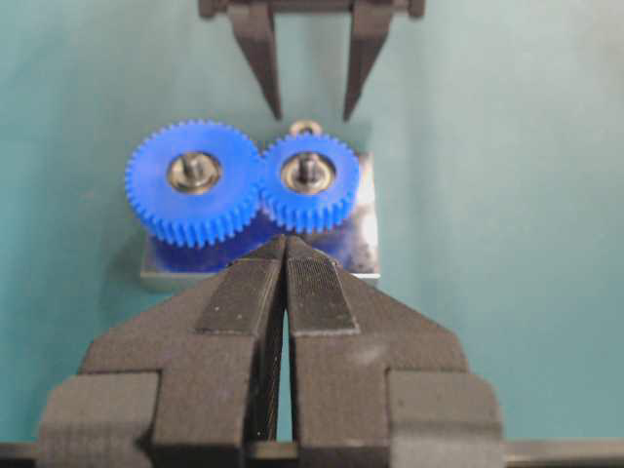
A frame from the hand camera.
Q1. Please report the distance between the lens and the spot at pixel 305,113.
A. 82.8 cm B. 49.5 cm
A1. B.

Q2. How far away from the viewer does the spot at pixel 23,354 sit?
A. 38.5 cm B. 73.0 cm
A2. A.

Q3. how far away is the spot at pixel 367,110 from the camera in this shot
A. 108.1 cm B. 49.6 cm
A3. B.

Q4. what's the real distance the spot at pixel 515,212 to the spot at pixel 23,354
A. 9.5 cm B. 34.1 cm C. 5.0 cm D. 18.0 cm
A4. B.

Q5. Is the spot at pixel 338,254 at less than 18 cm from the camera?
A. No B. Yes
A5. A.

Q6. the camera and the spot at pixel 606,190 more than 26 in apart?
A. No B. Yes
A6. A.

